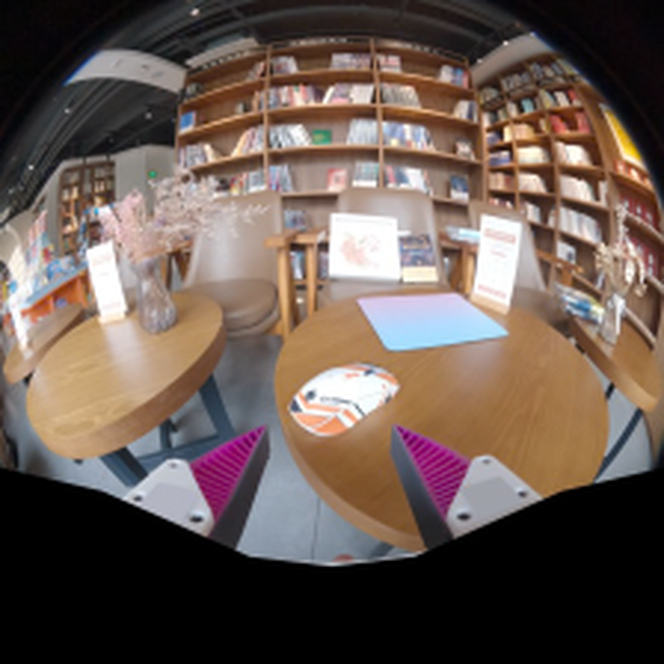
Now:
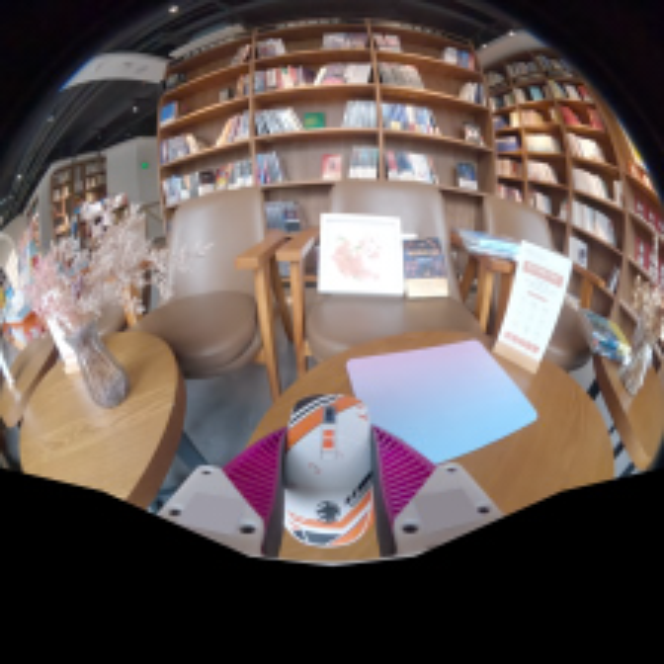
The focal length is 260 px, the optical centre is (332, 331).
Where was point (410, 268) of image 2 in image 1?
[405, 259]
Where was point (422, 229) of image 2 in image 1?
[415, 227]
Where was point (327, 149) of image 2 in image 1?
[333, 164]
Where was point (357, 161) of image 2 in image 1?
[359, 175]
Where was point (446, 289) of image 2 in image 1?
[435, 275]
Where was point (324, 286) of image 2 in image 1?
[333, 270]
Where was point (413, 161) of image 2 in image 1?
[410, 175]
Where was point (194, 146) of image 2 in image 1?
[211, 155]
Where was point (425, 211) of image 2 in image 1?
[417, 214]
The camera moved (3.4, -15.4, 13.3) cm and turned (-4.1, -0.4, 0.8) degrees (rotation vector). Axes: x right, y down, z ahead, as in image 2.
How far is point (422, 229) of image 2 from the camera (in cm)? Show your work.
In image 1: (415, 227)
Lens distortion: too large to triangulate
Depth by eye ≈ 86.6 cm
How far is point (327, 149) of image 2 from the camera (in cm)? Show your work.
In image 1: (333, 164)
Lens distortion: too large to triangulate
Depth by eye ≈ 159.4 cm
